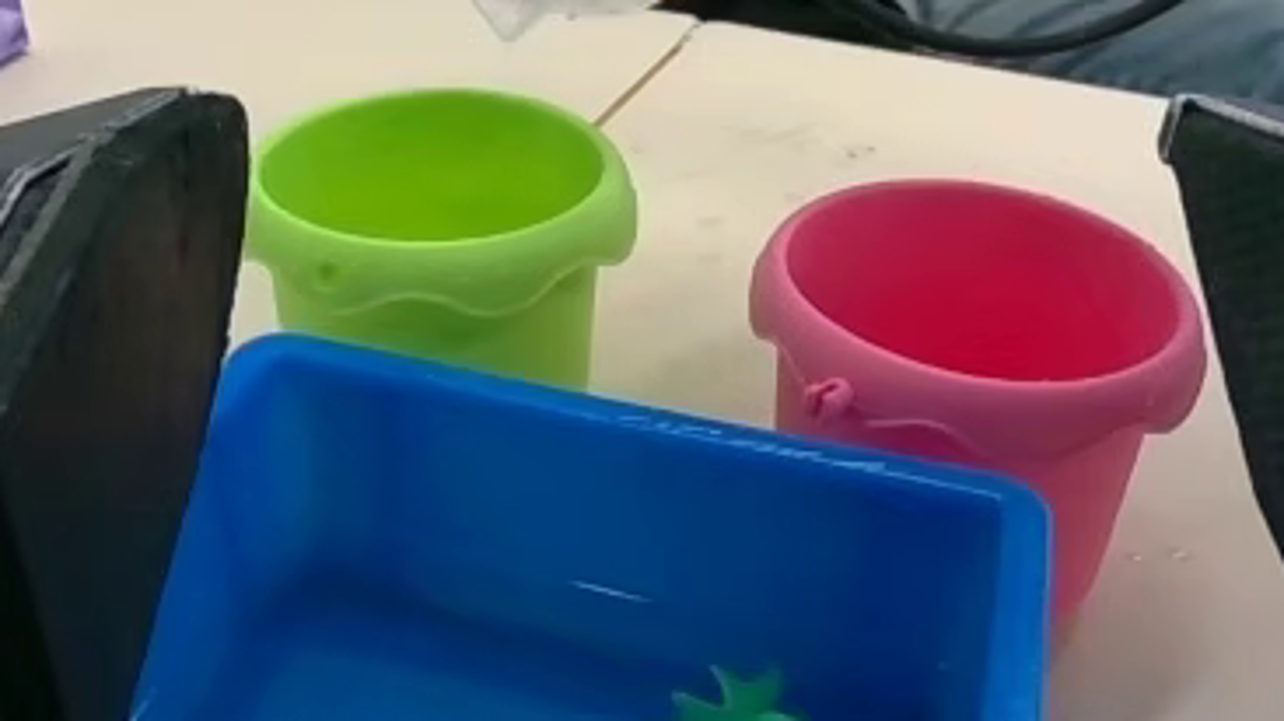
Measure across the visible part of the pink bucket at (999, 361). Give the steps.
Physical span ≈ 10.1 cm
Endpoints: (794, 216), (1134, 457)
Span in pixels = √((1134 - 794)² + (457 - 216)²) = 417 px
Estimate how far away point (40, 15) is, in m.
0.732
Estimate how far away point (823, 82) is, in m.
0.658
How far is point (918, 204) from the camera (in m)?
0.357
